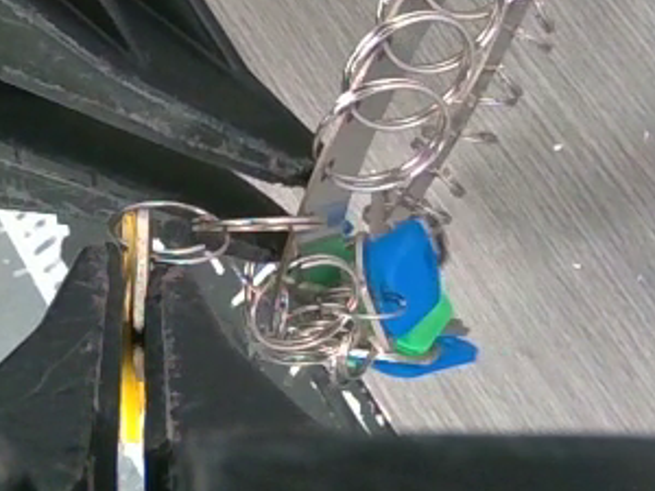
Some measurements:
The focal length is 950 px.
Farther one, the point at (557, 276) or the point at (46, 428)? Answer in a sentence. The point at (557, 276) is farther.
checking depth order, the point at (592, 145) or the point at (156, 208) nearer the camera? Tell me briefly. Going with the point at (156, 208).
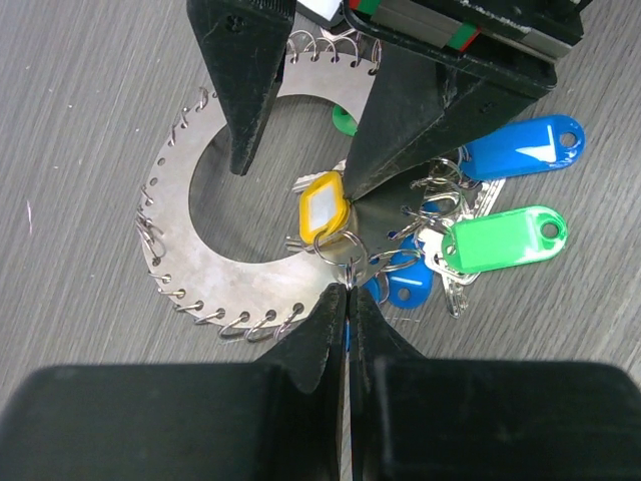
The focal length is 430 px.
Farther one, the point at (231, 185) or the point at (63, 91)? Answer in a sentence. The point at (63, 91) is farther.
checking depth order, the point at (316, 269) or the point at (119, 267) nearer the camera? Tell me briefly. Going with the point at (316, 269).
